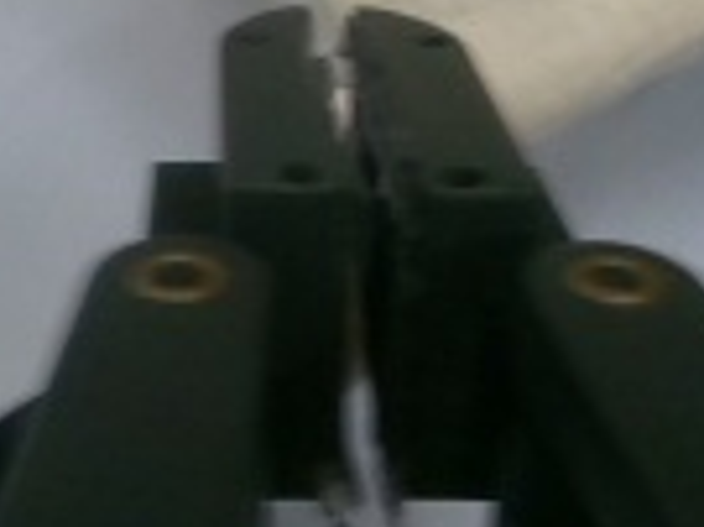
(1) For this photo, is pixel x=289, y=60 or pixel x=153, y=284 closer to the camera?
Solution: pixel x=153, y=284
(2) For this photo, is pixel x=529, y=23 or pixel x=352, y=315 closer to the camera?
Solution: pixel x=352, y=315
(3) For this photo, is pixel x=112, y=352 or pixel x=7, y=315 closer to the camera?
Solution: pixel x=112, y=352
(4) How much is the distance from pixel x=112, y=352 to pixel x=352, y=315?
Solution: approx. 24 mm
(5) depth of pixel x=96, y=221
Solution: approx. 127 mm
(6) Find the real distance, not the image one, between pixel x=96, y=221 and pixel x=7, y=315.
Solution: approx. 14 mm
